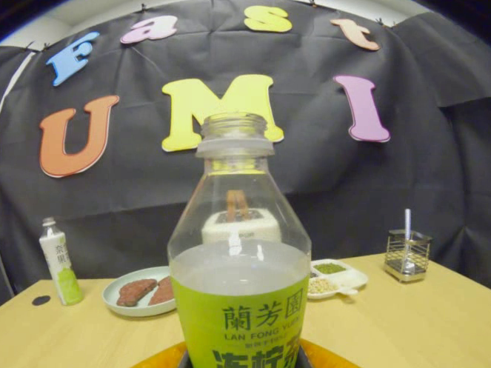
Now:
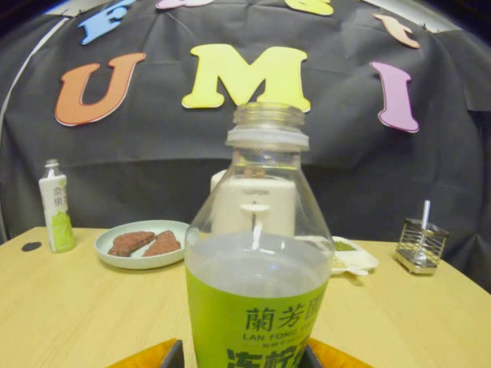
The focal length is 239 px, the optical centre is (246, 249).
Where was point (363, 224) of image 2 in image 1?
[349, 242]
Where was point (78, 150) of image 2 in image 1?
[69, 202]
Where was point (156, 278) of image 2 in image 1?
[165, 323]
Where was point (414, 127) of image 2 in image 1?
[385, 136]
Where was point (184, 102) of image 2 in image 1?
[164, 145]
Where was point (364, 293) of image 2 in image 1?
[356, 310]
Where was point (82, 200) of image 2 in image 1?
[83, 254]
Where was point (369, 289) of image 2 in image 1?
[361, 305]
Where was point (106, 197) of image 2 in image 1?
[105, 249]
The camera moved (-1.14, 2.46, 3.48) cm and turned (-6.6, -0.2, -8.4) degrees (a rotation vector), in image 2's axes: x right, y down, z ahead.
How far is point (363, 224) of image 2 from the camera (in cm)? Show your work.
Same point in image 1: (349, 242)
Lens distortion: too large to triangulate
Depth by eye: about 62.2 cm
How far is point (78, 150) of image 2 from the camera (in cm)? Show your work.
Same point in image 1: (69, 202)
Lens distortion: too large to triangulate
Depth by eye: about 48.2 cm
